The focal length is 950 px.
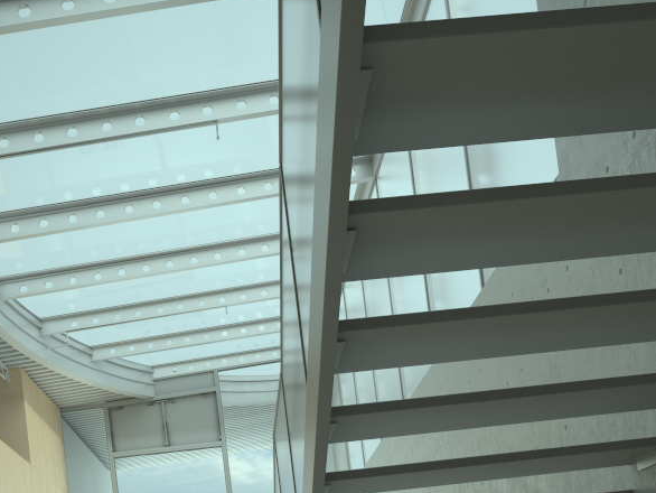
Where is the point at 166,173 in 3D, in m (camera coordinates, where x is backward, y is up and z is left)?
(-10.51, 0.69, 1.65)

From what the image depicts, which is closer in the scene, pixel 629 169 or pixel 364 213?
pixel 364 213

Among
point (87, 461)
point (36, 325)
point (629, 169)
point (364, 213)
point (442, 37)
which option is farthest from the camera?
point (87, 461)

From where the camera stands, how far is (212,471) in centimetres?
1649

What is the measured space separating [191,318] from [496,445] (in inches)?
353

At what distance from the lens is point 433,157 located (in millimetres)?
8441

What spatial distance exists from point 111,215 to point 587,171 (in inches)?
262

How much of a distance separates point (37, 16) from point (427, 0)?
9.54 feet

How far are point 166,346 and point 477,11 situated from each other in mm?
9586

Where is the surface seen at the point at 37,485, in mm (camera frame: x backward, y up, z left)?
(-13545, -3286, 4245)

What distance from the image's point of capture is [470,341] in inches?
134

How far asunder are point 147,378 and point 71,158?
302 inches

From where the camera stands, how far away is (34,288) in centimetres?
1215

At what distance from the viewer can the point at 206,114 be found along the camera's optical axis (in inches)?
380

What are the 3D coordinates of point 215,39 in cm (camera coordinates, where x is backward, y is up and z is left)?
(-863, 153, 91)

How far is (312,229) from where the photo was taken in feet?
9.94

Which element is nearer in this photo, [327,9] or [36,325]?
[327,9]

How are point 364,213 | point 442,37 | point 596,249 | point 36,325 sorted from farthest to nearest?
1. point 36,325
2. point 596,249
3. point 364,213
4. point 442,37

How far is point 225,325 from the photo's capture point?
15637 millimetres

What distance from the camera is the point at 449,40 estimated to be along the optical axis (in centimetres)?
238

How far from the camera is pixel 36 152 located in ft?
29.8

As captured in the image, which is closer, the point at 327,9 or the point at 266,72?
the point at 327,9

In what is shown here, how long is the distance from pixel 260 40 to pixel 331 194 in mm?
6401
